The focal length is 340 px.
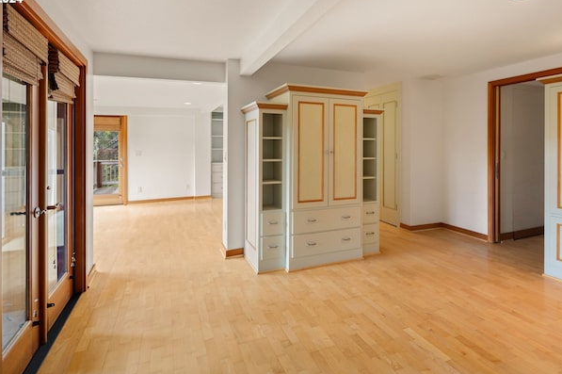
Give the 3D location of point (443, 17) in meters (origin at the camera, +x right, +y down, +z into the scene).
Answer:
(1.41, -1.47, 2.98)

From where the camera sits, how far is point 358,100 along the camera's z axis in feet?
13.1

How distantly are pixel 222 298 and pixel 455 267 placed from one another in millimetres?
2625

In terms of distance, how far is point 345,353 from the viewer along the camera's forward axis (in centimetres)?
218

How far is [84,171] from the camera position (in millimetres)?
3163

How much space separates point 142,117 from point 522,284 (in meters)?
8.32

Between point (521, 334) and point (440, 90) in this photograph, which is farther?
point (440, 90)

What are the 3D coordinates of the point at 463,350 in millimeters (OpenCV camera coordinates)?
(1177, 1056, 2188)

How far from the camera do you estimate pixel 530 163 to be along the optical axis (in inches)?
203

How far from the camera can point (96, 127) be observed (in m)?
8.32

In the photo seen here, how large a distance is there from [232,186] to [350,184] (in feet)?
4.71

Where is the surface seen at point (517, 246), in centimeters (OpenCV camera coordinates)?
(327, 82, 472)

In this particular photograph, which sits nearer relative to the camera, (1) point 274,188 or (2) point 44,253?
(2) point 44,253

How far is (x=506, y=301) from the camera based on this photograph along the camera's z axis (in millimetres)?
2926

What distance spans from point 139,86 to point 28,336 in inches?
183

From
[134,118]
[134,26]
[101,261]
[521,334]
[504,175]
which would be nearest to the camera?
[521,334]

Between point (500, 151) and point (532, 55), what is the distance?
4.33ft

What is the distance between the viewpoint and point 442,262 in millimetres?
4037

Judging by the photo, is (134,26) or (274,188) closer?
(134,26)

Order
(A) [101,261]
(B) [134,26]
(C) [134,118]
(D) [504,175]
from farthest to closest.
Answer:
1. (C) [134,118]
2. (D) [504,175]
3. (A) [101,261]
4. (B) [134,26]

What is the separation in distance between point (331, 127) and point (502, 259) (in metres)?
2.64

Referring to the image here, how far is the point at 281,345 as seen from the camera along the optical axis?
2283mm

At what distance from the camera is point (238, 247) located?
4296 mm
